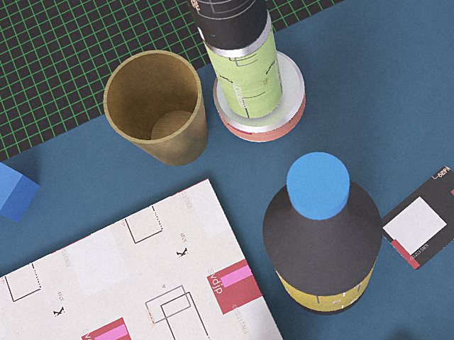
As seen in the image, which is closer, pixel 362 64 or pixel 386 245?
pixel 386 245

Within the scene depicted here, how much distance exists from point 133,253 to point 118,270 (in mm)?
21

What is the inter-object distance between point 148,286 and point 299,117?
21.0cm

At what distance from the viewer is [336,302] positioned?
51.4 cm

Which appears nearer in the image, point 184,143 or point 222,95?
point 184,143

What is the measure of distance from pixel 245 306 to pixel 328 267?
8.26 inches

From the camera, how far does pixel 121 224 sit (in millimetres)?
647

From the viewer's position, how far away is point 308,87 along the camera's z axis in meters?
0.672

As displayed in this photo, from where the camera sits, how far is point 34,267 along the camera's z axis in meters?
0.647

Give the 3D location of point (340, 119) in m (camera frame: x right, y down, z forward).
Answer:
(0.107, -0.048, 0.659)

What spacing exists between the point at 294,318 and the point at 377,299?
0.245 feet

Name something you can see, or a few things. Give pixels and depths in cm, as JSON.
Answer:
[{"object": "bottle", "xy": [322, 235], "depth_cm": 38.2}]

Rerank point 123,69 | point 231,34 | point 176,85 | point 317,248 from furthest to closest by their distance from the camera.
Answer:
point 176,85 → point 123,69 → point 231,34 → point 317,248

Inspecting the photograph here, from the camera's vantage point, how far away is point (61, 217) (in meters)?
0.671

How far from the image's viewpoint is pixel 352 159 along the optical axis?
64.6 cm

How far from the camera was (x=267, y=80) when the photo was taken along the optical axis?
567 millimetres

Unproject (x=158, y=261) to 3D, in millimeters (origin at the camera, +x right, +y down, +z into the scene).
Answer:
(-62, 83, 631)

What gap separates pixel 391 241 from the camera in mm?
618
